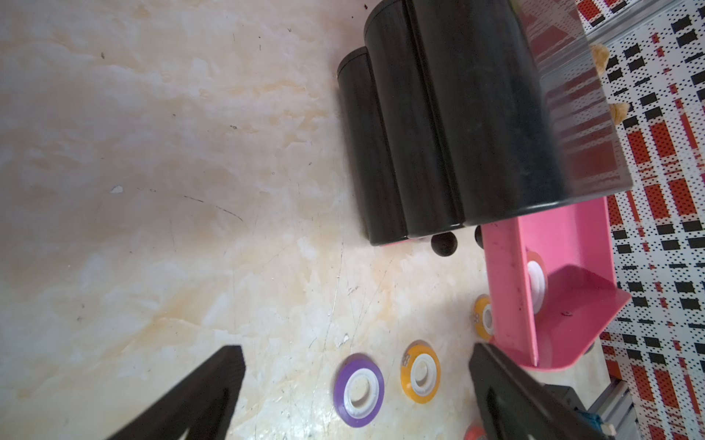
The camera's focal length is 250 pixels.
What's the distance from the claw tips to the purple tape roll seen at column 358, row 413 (millimeters)? 187 mm
